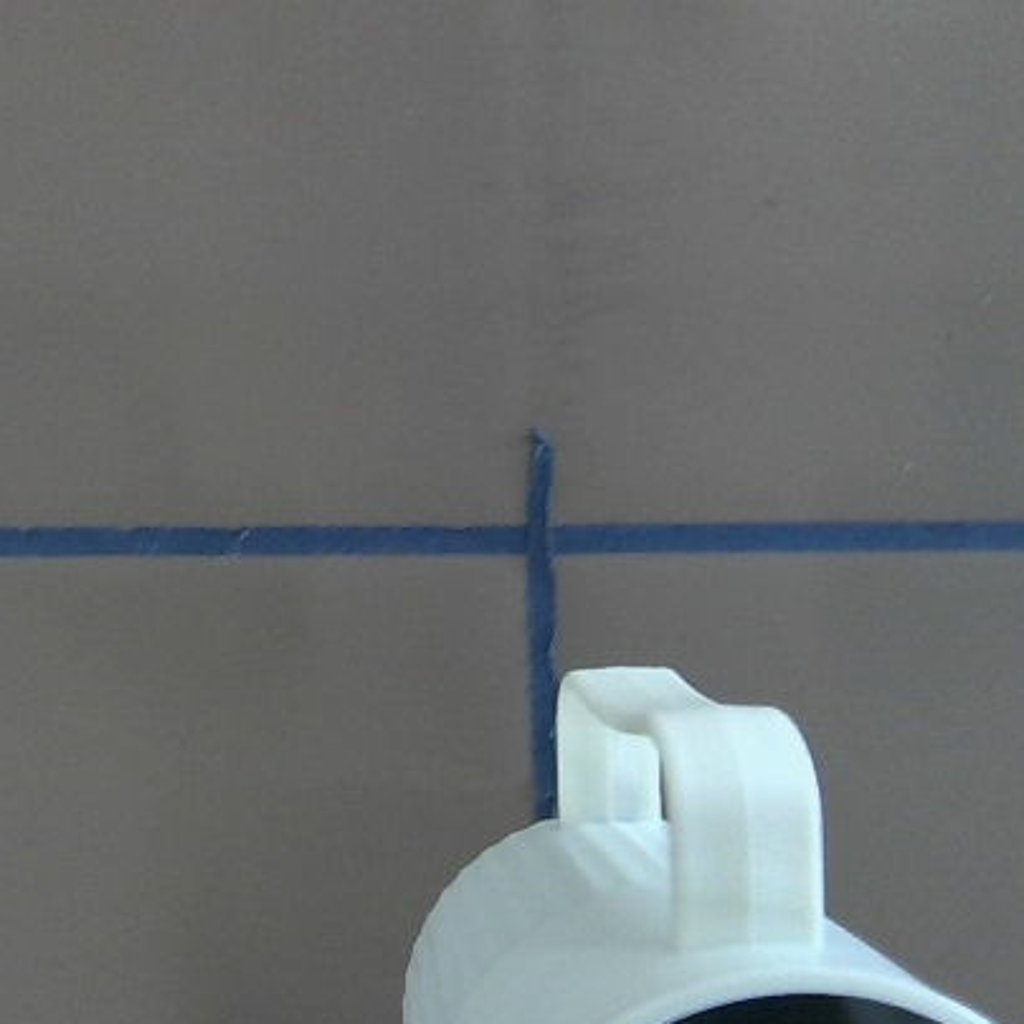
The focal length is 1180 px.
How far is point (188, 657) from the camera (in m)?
0.381
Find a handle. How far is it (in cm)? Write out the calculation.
Location: (675, 748)
Endpoints: (690, 688), (690, 946)
Size in the image = 946 − 688 = 258 px
True size ≈ 3.8 cm
Distance = focal length × true size ÷ size in the image = 1180 × 3.8 ÷ 258 = 17.4 cm
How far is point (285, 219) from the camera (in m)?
0.381
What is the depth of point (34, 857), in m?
0.382
